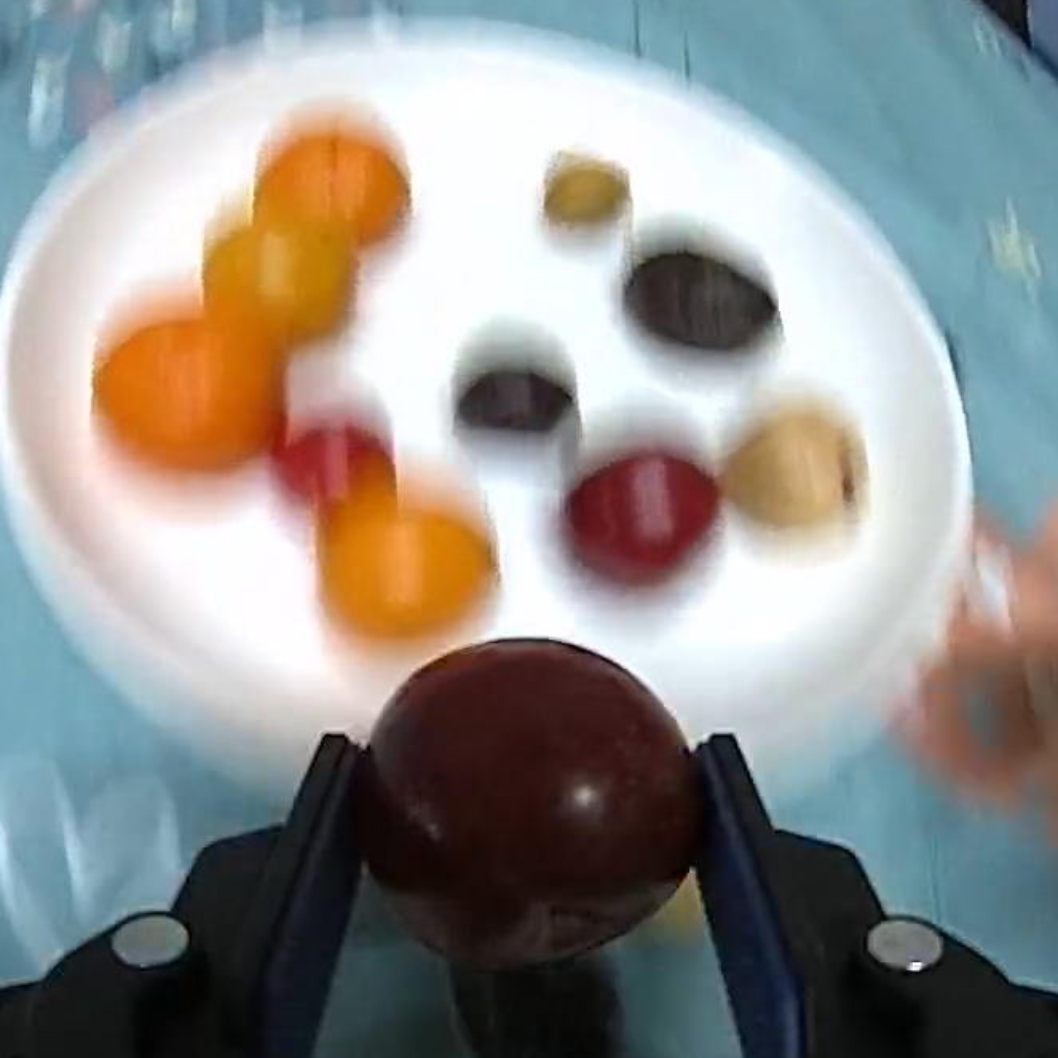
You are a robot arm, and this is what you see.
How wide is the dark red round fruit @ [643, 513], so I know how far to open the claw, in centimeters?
Approximately 3.0 cm.
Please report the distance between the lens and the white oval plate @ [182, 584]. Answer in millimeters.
Approximately 209 mm.
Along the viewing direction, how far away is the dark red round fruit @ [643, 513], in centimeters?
Approximately 20.8 cm.
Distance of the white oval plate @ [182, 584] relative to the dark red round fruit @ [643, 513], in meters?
Approximately 0.103 m.
